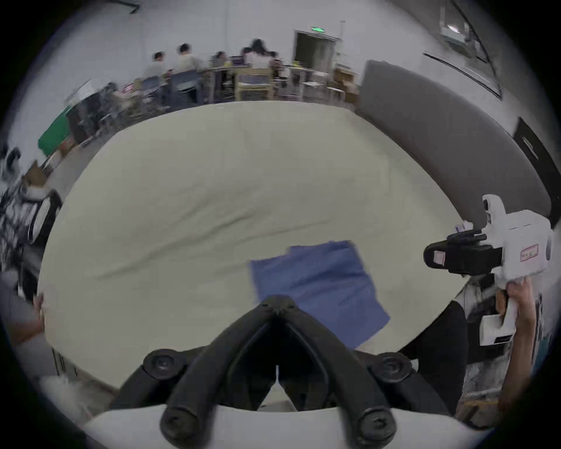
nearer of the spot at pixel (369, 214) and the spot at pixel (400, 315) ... the spot at pixel (400, 315)
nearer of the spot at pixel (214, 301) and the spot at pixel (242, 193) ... the spot at pixel (214, 301)
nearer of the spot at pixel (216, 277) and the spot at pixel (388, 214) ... the spot at pixel (216, 277)
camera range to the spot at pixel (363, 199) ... 0.445 m
